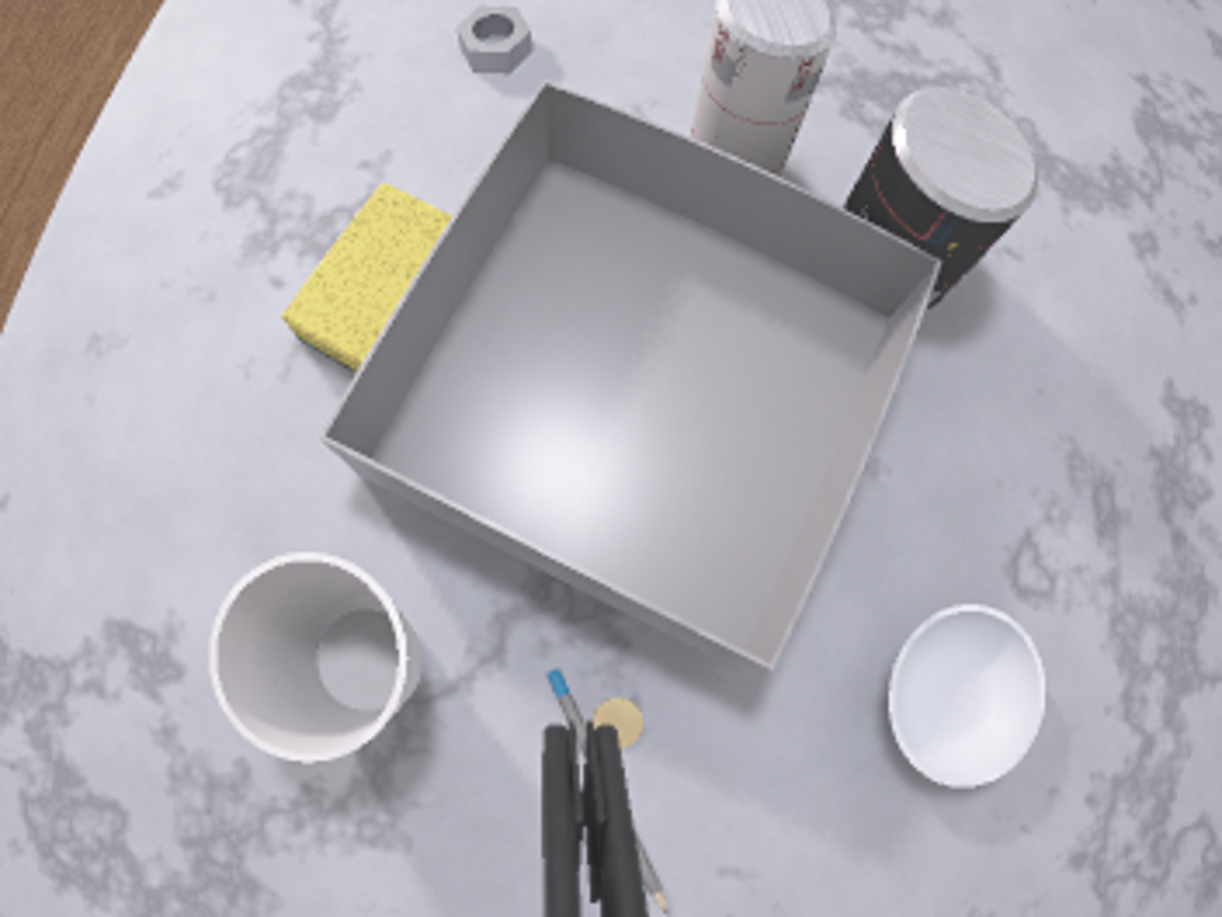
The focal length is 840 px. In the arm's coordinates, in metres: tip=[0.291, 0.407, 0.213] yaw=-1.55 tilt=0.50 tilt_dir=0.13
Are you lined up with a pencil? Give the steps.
Pencil: pixel (574, 713)
Where the gripper would land: (572, 699)
Gap right in the image ≈ 0.001 m
Gap up in the image ≈ -0.006 m
Image right, in the arm's axes = (cos(yaw), sin(yaw)) = (cos(-1.55), sin(-1.55)) = (0.021, -1.000)
Image up, in the arm's axes = (-sin(yaw), cos(yaw)) = (1.000, 0.021)
Move = gap right × image right + gap up × image up = 0.001 × (0.021, -1.000) + (-0.006) × (1.000, 0.021) = (-0.006, -0.001) m
New position = tip + move = (0.291, 0.407) + (-0.006, -0.001) = (0.285, 0.406) m
Distance to move = √((-0.006)² + (-0.001)²) = 0.006 m
Lined up (within 0.02 m)? 0.006 < 0.02, so yes
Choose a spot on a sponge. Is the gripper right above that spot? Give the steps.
Sponge: pixel (366, 276)
Where the gripper would land: (572, 699)
Gap right in the image ≈ -0.104 m
Gap up in the image ≈ 0.202 m
Image right, in the arm's axes = (cos(yaw), sin(yaw)) = (cos(-1.55), sin(-1.55)) = (0.021, -1.000)
Image up, in the arm's axes = (-sin(yaw), cos(yaw)) = (1.000, 0.021)
Move = gap right × image right + gap up × image up = -0.104 × (0.021, -1.000) + 0.202 × (1.000, 0.021) = (0.200, 0.108) m
New position = tip + move = (0.291, 0.407) + (0.200, 0.108) = (0.491, 0.515) m
Distance to move = √(0.200² + 0.108²) = 0.227 m
Lined up (within 0.02 m)? 0.227 ≥ 0.02, so no
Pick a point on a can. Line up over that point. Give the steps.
Can: pixel (946, 178)
Where the gripper would land: (572, 699)
Gap right in the image ≈ 0.159 m
Gap up in the image ≈ 0.217 m
Image right, in the arm's axes = (cos(yaw), sin(yaw)) = (cos(-1.55), sin(-1.55)) = (0.021, -1.000)
Image up, in the arm's axes = (-sin(yaw), cos(yaw)) = (1.000, 0.021)
Move = gap right × image right + gap up × image up = 0.159 × (0.021, -1.000) + 0.217 × (1.000, 0.021) = (0.220, -0.154) m
New position = tip + move = (0.291, 0.407) + (0.220, -0.154) = (0.511, 0.253) m
Distance to move = √(0.220² + (-0.154)²) = 0.269 m
Already lined up (within 0.02 m)? 0.269 ≥ 0.02, so no
